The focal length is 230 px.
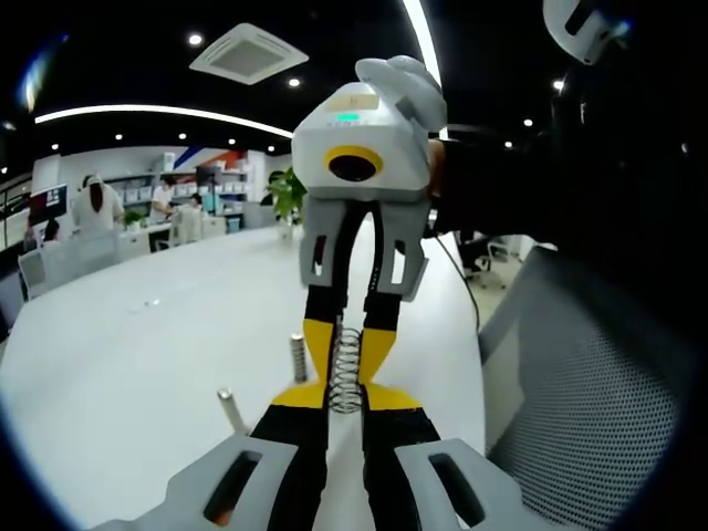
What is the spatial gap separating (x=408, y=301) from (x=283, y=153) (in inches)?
260.68

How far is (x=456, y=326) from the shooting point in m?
0.348

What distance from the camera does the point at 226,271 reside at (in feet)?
1.918

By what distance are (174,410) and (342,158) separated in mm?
260

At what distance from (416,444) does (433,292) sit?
45.5 cm

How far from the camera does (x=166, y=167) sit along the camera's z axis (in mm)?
3109

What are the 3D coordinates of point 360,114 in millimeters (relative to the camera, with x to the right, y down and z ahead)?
(4, -70, 85)

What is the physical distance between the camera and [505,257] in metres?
2.701

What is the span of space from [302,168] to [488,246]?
3.094 m

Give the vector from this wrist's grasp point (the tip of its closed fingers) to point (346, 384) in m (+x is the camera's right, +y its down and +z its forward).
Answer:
(-0.007, 0.013, 0.026)

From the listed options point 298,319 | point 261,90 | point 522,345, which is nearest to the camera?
point 522,345

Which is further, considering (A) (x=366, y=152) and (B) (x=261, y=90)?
(B) (x=261, y=90)

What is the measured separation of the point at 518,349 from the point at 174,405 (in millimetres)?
394

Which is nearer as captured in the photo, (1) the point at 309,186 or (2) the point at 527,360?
(1) the point at 309,186

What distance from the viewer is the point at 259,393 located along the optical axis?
0.204 m

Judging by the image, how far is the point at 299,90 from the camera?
2.945m

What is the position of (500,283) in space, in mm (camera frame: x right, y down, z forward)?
(2116, 134, 2859)

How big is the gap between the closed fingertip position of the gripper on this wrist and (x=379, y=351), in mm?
28

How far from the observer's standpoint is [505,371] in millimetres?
229

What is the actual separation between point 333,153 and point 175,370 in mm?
289

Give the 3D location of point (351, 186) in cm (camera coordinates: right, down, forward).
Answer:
(0.0, -5.1, 13.0)

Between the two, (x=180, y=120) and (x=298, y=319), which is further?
(x=180, y=120)

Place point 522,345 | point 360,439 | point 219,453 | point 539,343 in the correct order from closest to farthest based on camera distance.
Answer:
1. point 219,453
2. point 360,439
3. point 539,343
4. point 522,345

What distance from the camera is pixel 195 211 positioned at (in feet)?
7.244

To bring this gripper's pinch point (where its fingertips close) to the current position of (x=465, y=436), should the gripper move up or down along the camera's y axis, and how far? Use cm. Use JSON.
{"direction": "down", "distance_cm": 8.6}

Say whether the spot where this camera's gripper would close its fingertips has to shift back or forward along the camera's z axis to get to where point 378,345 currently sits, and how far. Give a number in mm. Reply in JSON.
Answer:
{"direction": "forward", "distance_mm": 22}

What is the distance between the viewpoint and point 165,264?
63.0 cm
